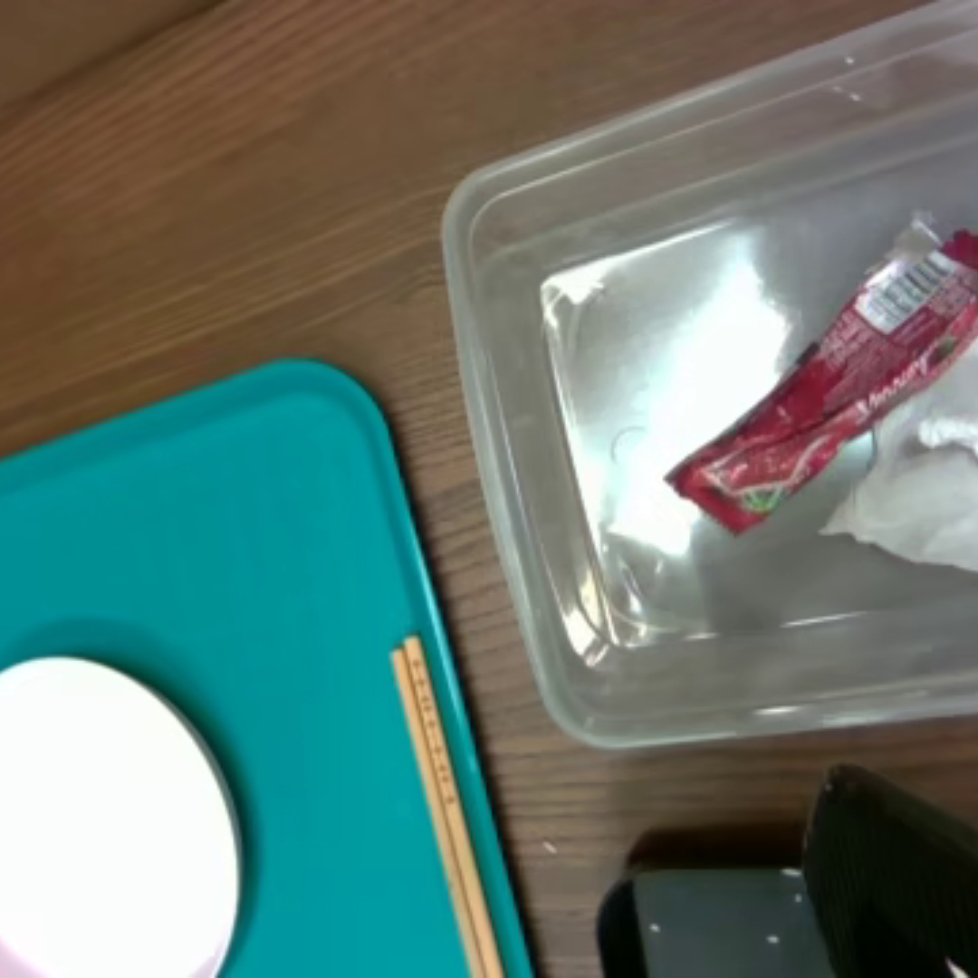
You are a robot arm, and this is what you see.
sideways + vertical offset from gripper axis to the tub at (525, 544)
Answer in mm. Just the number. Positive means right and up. 45, -61
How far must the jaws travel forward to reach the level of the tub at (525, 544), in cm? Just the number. 17.4
